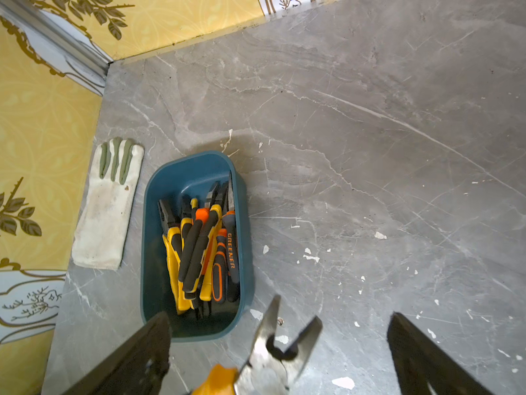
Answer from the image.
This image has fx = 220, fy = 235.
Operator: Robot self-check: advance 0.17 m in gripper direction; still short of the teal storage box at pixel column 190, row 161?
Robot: yep
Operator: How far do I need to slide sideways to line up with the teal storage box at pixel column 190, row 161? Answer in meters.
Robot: It comes to 0.135 m to the left.
